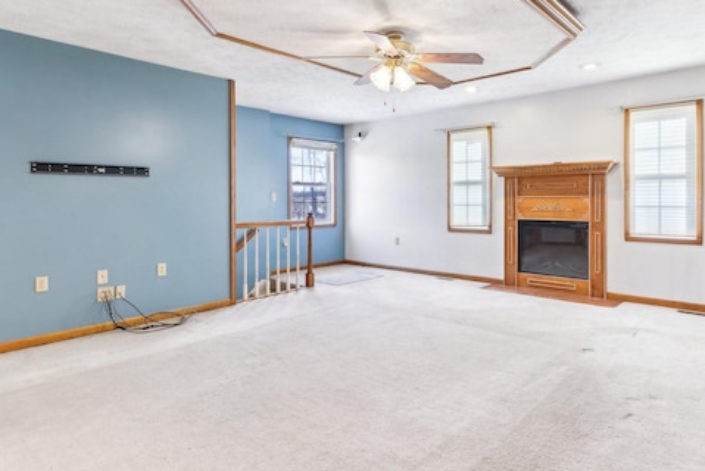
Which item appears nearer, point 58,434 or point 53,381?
point 58,434

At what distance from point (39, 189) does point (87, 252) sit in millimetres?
643

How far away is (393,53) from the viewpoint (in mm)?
3180

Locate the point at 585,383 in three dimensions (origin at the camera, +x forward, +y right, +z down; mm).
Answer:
(2695, 1469, 927)

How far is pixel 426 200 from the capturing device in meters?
6.70

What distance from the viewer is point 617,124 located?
4664 millimetres

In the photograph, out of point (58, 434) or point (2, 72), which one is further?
point (2, 72)

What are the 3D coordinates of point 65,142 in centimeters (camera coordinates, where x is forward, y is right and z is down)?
(397, -242, -81)

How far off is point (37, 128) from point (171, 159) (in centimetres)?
109

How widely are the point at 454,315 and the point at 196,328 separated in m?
2.42

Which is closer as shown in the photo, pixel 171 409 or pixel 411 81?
pixel 171 409

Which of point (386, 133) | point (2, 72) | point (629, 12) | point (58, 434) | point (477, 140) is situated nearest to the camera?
point (58, 434)

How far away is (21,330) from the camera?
3.85 m

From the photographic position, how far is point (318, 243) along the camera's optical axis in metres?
7.57

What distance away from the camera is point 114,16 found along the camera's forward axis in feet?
10.8

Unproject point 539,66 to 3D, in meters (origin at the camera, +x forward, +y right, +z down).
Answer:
(4.12, 1.87, -1.68)

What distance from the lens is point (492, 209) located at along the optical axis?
5888mm

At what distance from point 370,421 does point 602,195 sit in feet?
13.1

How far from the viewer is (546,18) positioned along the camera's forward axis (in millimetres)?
2814

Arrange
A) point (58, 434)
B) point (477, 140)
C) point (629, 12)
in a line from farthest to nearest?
point (477, 140), point (629, 12), point (58, 434)

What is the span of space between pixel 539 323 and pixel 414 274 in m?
2.86

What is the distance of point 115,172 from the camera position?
4.25 metres

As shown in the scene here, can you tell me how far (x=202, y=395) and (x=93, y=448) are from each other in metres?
0.62
